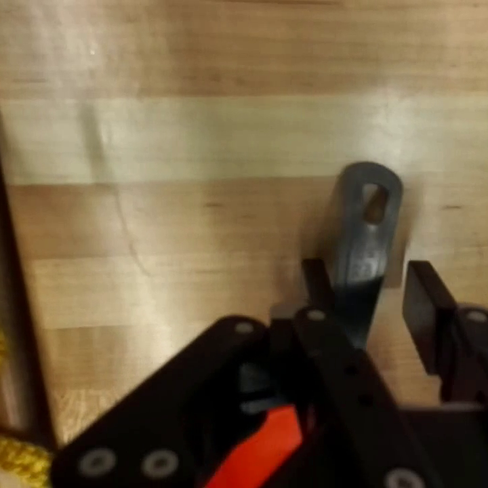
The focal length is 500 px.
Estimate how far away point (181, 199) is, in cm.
16.4
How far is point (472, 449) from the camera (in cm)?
8.6
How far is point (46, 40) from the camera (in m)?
0.145
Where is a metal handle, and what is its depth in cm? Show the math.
Pixel: (364, 250)
Opposite edges: (331, 249), (388, 259)
Span in the image = sqrt((388 - 331)^2 + (259 - 249)^2) = 58 px
True span ≈ 1.9 cm
Depth = focal length * true span / span in the image = 500 * 1.9 / 58 = 16.4 cm
